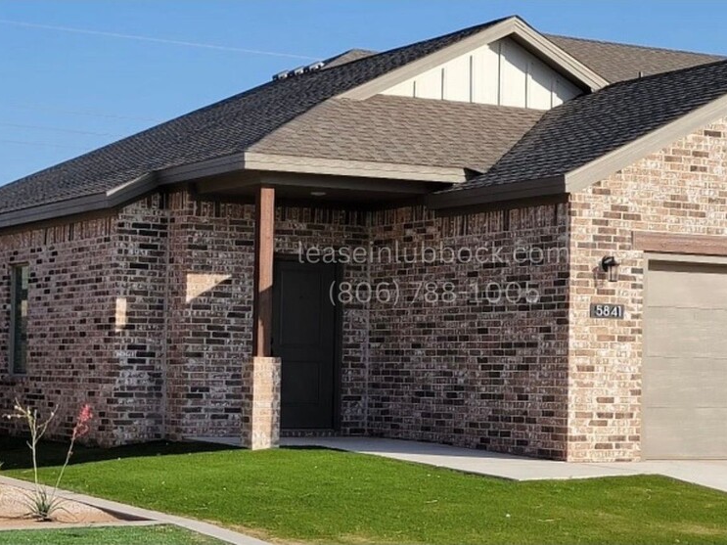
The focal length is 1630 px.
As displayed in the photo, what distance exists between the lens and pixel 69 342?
21.1 meters

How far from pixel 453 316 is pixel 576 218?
2550 mm

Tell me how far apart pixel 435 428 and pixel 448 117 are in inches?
167

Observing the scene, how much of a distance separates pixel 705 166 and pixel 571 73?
4785 millimetres

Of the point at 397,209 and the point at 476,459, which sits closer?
the point at 476,459

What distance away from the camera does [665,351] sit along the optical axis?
58.9ft

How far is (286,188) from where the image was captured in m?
18.9

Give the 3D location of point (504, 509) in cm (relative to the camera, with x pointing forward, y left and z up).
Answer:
(1361, -118, -199)

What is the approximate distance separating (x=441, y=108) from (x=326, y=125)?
2.41 metres

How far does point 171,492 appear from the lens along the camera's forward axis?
48.2 ft

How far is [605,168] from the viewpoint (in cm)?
1724

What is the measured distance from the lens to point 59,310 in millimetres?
21506

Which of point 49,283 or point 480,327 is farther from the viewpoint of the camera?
point 49,283

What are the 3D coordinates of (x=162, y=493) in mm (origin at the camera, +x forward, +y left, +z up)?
(14655, 1785, -1972)

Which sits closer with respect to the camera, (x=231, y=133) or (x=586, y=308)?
(x=586, y=308)

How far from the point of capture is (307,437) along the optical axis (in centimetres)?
2042

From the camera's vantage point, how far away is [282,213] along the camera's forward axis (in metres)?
20.4

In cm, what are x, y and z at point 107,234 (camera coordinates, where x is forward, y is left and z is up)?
(2024, 314, 47)

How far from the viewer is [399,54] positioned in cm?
2324

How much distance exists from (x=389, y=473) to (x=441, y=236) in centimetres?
448

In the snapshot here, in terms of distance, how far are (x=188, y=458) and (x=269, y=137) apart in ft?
12.6
